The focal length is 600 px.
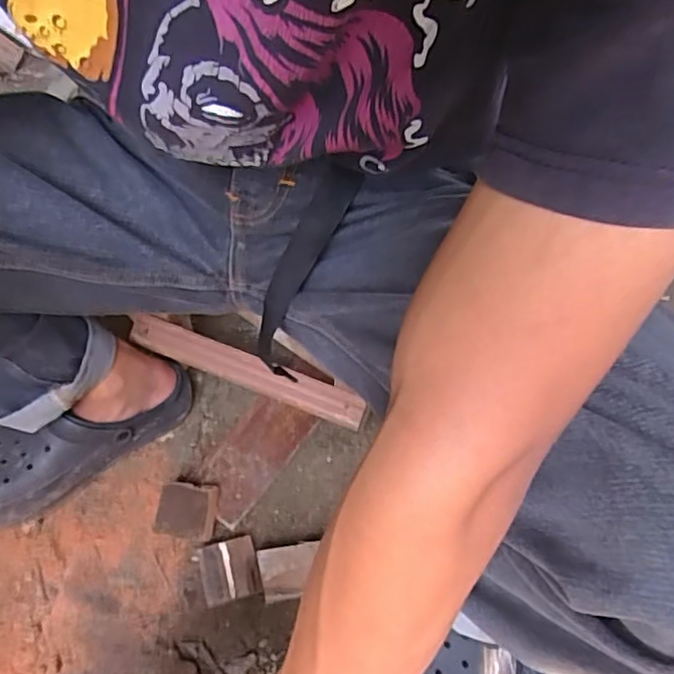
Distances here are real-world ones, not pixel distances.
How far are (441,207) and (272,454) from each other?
1.361ft

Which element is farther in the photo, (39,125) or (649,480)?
(39,125)

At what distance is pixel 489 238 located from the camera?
0.206m

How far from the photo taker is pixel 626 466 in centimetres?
24.5

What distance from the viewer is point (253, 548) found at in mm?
679

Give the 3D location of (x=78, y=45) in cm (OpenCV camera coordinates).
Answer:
(-12.1, -13.7, 28.3)

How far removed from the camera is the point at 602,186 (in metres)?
0.183

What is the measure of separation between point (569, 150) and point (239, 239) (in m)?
0.318

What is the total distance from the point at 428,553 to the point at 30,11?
0.941 ft

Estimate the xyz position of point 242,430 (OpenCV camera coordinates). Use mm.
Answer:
(-117, 115, 748)

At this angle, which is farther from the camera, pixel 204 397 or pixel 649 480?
pixel 204 397

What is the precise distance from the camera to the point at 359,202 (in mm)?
438

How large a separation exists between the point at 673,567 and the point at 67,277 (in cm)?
43.7

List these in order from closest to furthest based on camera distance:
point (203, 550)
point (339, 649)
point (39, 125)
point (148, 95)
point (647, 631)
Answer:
point (647, 631) < point (339, 649) < point (148, 95) < point (39, 125) < point (203, 550)

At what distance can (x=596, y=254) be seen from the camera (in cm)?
19.3

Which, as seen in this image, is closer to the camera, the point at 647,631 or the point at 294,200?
the point at 647,631

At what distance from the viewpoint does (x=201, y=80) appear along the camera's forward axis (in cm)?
28.9

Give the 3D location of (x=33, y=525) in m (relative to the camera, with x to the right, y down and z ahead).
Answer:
(-0.345, 0.214, 0.685)

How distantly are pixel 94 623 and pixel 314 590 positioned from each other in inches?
18.58

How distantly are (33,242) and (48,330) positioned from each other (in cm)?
16.0

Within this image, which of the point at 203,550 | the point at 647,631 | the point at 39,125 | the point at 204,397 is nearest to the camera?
the point at 647,631

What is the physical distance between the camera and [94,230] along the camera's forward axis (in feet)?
1.507

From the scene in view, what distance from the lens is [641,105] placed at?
17.4cm
